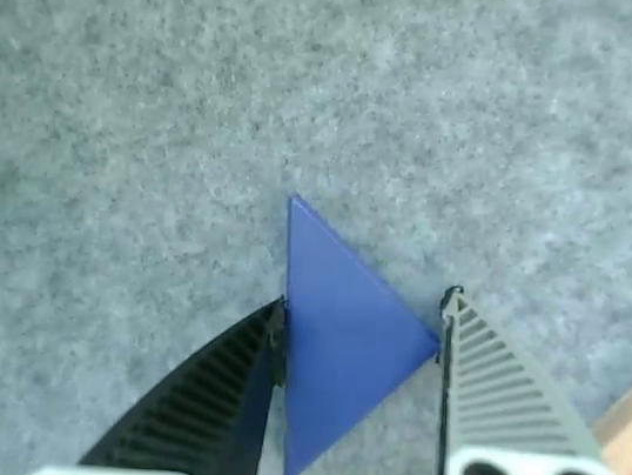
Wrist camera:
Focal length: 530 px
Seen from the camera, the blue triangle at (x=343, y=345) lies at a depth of 0.121 m.
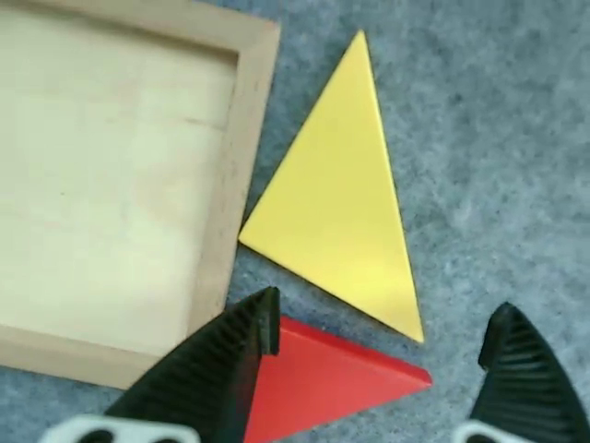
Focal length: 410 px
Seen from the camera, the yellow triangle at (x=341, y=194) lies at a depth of 0.124 m.
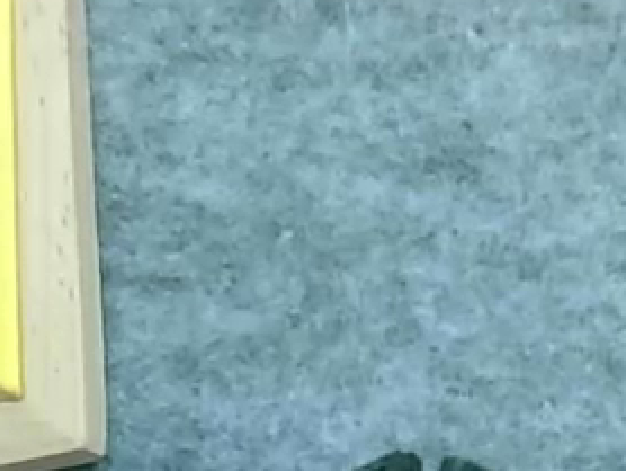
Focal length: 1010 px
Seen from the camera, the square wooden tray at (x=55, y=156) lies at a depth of 0.179 m.
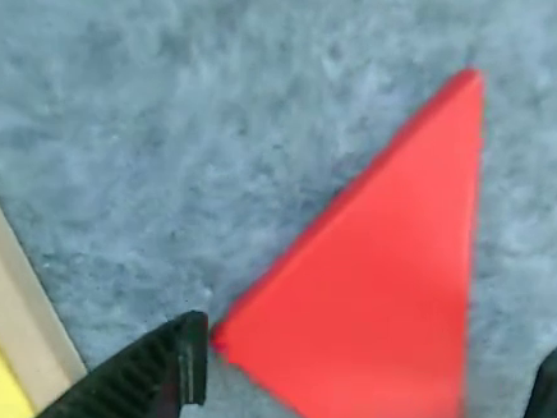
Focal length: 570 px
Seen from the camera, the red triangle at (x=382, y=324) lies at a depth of 0.112 m.
